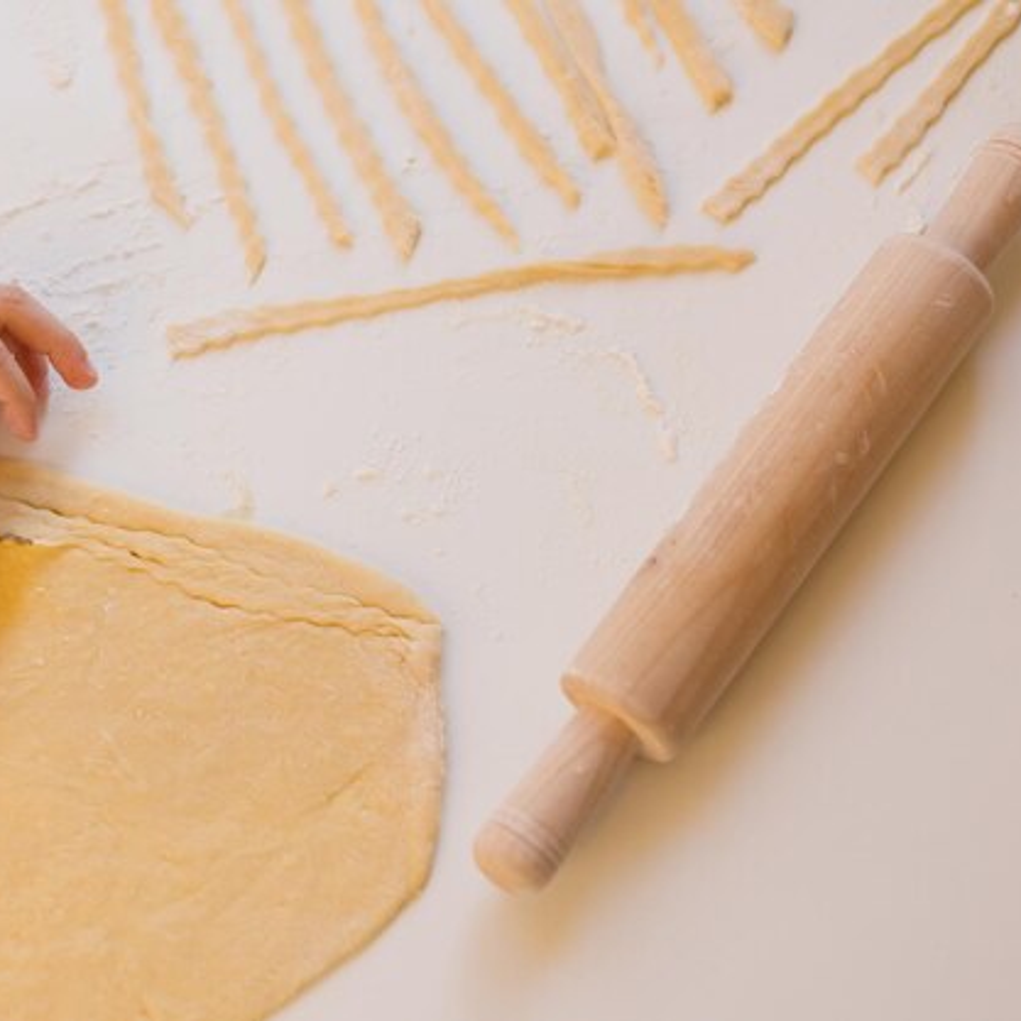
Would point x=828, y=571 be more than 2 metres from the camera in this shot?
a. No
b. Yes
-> a. No
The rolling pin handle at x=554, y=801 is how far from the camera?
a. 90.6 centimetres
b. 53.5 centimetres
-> a. 90.6 centimetres
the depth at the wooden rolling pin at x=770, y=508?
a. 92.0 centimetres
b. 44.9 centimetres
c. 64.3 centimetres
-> a. 92.0 centimetres
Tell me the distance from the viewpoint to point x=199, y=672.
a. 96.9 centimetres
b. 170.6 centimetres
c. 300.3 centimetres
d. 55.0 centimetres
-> a. 96.9 centimetres
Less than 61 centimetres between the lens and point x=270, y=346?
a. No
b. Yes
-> a. No
